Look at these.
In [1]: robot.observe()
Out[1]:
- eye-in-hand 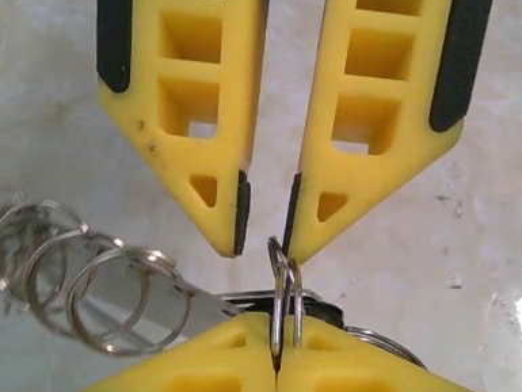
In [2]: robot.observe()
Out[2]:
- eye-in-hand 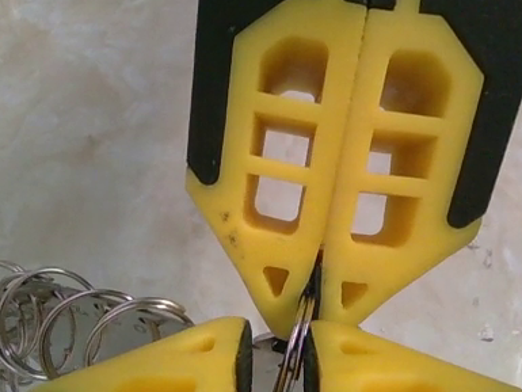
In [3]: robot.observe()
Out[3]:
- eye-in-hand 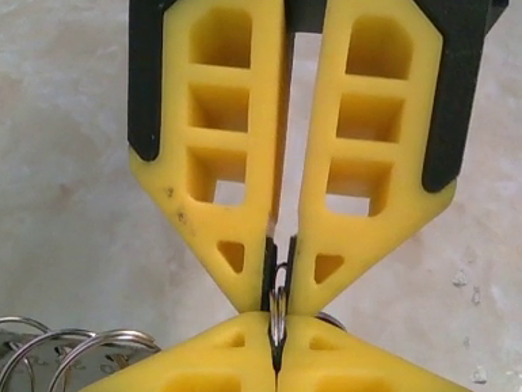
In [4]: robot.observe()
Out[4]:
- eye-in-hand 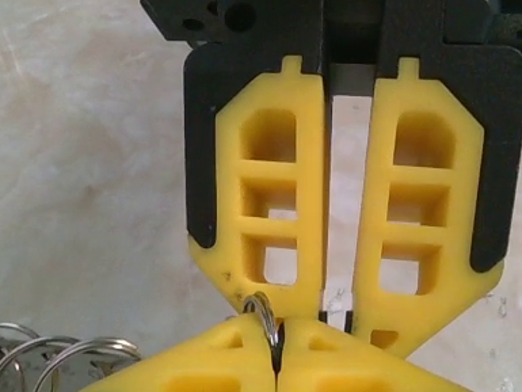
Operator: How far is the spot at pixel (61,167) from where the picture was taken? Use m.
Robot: 0.325 metres
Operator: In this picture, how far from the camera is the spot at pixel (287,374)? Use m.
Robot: 0.073 metres
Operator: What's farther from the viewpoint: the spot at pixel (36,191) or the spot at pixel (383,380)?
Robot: the spot at pixel (36,191)
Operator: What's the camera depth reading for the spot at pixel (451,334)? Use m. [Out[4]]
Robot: 0.240 metres
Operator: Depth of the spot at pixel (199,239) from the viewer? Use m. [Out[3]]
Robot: 0.096 metres
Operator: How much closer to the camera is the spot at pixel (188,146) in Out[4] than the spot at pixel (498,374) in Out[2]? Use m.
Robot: 0.125 metres
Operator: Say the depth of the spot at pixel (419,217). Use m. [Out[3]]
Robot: 0.090 metres
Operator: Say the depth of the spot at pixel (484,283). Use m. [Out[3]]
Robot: 0.257 metres
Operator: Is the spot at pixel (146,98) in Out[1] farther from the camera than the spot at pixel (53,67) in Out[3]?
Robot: nope
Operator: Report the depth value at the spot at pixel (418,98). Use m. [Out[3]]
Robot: 0.086 metres
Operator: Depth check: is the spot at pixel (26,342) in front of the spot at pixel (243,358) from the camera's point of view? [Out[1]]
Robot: nope
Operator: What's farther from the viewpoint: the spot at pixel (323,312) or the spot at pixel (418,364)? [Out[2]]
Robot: the spot at pixel (323,312)
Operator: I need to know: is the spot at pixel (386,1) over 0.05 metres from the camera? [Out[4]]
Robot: yep
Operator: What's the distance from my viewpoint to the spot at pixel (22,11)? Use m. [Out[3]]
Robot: 0.446 metres
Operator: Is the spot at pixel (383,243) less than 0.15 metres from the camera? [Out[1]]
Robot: nope
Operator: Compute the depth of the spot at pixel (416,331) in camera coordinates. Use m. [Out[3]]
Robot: 0.243 metres
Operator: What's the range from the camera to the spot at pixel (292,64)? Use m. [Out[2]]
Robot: 0.094 metres
